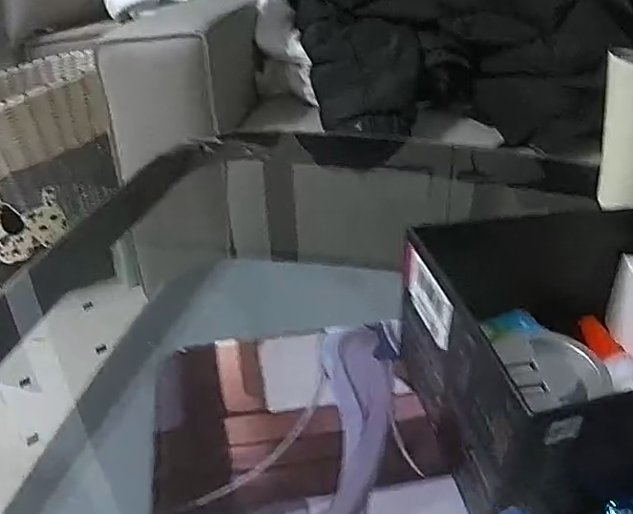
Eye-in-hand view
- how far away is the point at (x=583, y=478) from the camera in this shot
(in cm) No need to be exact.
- Looks like 19 cm.
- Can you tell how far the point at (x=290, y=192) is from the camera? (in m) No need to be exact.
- Looks like 0.51 m.
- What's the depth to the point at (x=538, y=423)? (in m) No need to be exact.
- Its depth is about 0.16 m.
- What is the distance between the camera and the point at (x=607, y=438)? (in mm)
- Its depth is about 181 mm.
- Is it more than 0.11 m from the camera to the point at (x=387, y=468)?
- Yep
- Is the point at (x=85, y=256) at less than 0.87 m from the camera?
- Yep
